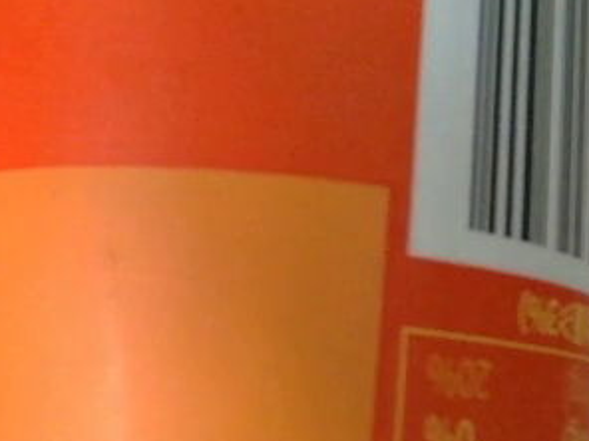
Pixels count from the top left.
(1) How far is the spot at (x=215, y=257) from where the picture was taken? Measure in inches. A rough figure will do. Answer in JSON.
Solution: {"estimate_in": 2}
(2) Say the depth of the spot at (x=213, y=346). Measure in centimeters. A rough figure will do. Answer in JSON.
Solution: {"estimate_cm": 5}
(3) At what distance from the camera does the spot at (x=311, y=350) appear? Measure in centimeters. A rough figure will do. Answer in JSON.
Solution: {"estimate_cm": 5}
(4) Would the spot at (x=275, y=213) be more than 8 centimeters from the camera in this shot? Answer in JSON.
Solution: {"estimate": false}
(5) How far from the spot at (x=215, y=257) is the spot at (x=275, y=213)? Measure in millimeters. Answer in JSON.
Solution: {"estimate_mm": 5}
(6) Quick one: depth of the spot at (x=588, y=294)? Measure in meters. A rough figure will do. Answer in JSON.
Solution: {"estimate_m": 0.07}
